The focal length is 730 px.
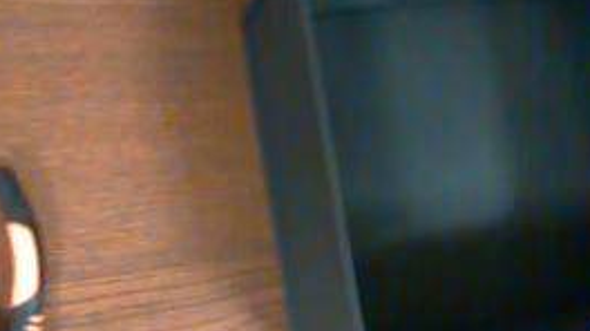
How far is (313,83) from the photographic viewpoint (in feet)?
0.993

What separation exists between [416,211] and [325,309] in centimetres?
9.9

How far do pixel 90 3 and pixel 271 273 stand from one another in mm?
164

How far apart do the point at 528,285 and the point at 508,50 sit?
133mm

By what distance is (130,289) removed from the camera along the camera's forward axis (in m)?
0.345

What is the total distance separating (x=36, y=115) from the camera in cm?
34.1

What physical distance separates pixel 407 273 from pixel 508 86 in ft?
0.408

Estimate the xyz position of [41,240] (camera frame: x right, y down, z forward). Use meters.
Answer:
(-0.119, 0.035, 0.333)

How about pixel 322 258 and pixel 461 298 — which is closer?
pixel 322 258

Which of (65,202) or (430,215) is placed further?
(430,215)

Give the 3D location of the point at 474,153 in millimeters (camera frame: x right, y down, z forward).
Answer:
(98, -7, 412)

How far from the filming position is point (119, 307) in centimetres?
34.2

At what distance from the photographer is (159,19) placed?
0.367 meters

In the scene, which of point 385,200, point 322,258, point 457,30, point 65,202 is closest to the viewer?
point 322,258

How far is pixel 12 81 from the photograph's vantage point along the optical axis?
13.36 inches

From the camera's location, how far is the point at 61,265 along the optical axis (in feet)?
1.102

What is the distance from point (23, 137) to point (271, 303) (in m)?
0.146

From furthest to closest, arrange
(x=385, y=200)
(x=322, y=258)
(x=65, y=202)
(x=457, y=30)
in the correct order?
(x=457, y=30), (x=385, y=200), (x=65, y=202), (x=322, y=258)

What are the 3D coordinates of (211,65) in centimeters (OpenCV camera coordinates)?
(-4.4, -5.1, 37.2)

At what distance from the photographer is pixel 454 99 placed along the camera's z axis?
1.351ft

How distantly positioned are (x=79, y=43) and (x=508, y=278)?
259 millimetres

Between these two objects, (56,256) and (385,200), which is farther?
(385,200)

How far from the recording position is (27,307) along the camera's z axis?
1.024 ft
